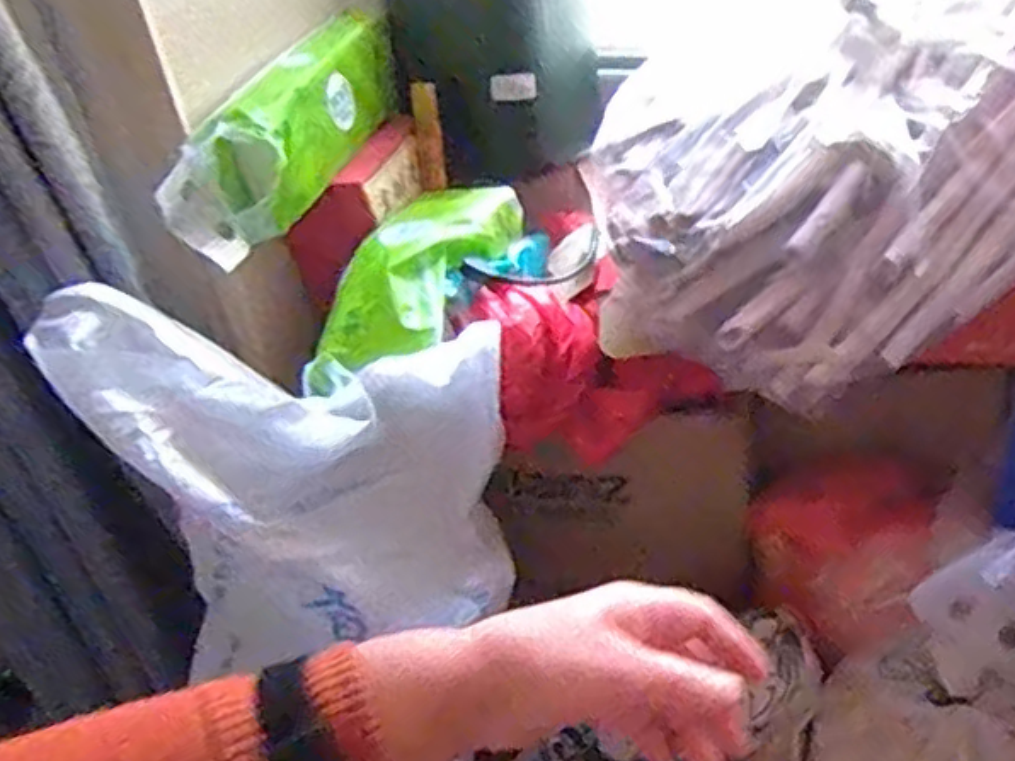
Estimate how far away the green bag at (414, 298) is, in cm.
94.0
